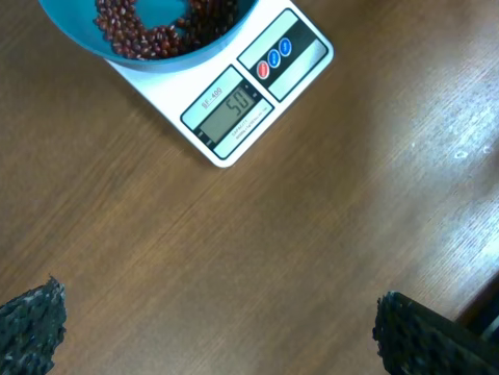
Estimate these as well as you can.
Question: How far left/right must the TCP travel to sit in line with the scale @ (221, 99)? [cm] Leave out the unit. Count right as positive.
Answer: -0.4

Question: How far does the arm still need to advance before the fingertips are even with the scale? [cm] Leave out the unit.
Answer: 23.4

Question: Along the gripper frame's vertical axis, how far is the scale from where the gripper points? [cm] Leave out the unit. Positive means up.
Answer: 1.1

